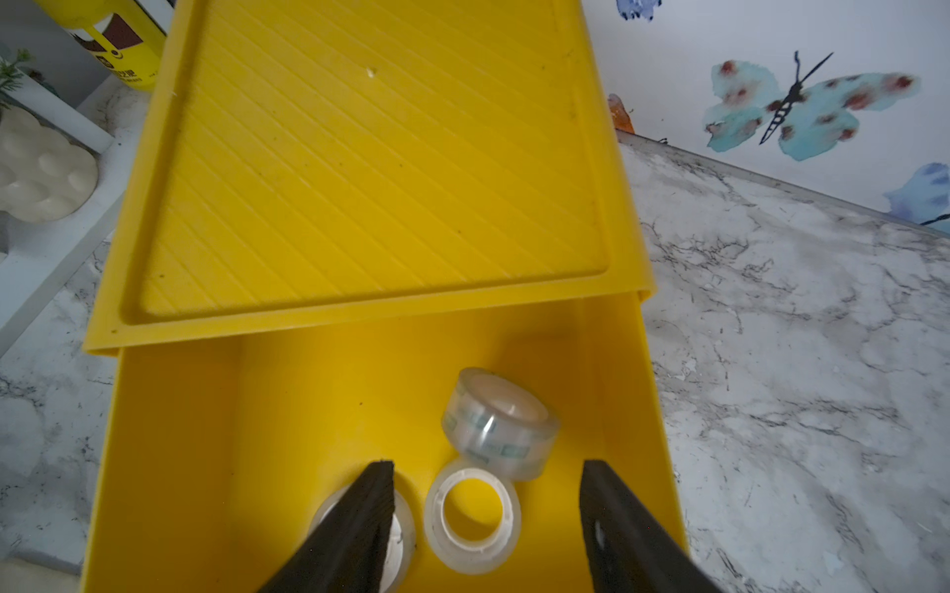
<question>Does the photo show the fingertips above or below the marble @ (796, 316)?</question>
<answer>below</answer>
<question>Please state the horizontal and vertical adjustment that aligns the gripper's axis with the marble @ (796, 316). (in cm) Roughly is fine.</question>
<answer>31 to the right and 7 down</answer>
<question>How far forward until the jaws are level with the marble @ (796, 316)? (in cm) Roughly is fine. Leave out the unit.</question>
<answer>22</answer>
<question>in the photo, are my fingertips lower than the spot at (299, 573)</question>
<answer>no</answer>
